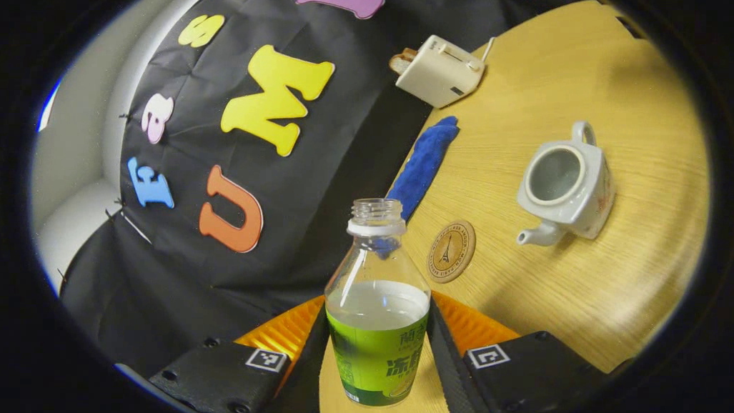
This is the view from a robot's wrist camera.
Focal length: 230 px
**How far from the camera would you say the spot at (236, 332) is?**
24.3 in

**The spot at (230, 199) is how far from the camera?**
25.6 in

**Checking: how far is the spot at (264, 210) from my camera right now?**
25.8 in

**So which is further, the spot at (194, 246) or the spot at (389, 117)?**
the spot at (194, 246)

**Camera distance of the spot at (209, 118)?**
21.5 in

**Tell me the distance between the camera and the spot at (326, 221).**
26.2 in

